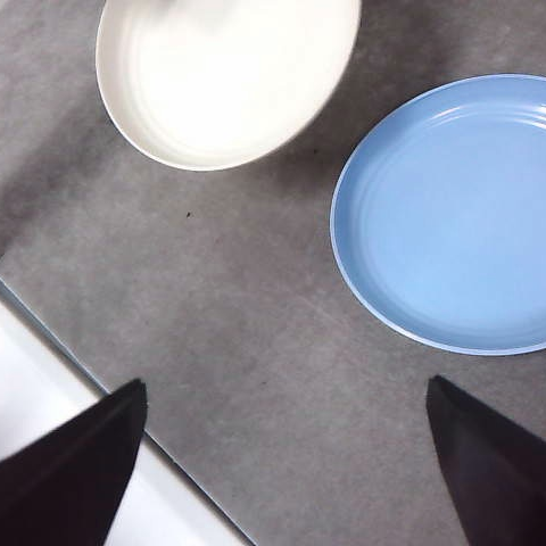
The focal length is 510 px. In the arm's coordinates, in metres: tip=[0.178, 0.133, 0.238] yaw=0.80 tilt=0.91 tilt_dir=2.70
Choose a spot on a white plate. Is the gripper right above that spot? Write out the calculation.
White plate: at (211, 84)
Spot straight below the gripper: (426, 481)
Gap right in the picture ≈ -0.111 m
Gap up in the picture ≈ 0.263 m
Picture right, in the arm's axes = (cos(yaw), sin(yaw)) = (cos(0.80), sin(0.80)) = (0.697, 0.717)
Picture up, in the arm's axes = (-sin(yaw), cos(yaw)) = (-0.717, 0.697)
Move = gap right · picture right + gap up · picture up = -0.111 · (0.697, 0.717) + 0.263 · (-0.717, 0.697) = (-0.266, 0.104) m
Goal = tip + move = (0.178, 0.133) + (-0.266, 0.104) = (-0.088, 0.237) m
Distance to move = √((-0.266)² + 0.104²) = 0.286 m
Lined up (within 0.02 m)? 0.286 ≥ 0.02, so no
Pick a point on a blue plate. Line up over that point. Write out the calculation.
Blue plate: at (486, 211)
Spot straight below the gripper: (426, 481)
Gap right in the picture ≈ 0.060 m
Gap up in the picture ≈ 0.168 m
Picture right, in the arm's axes = (cos(yaw), sin(yaw)) = (cos(0.80), sin(0.80)) = (0.697, 0.717)
Picture up, in the arm's axes = (-sin(yaw), cos(yaw)) = (-0.717, 0.697)
Move = gap right · picture right + gap up · picture up = 0.060 · (0.697, 0.717) + 0.168 · (-0.717, 0.697) = (-0.079, 0.160) m
Goal = tip + move = (0.178, 0.133) + (-0.079, 0.160) = (0.099, 0.293) m
Distance to move = √((-0.079)² + 0.160²) = 0.178 m
Lined up already (within 0.02 m)? 0.178 ≥ 0.02, so no
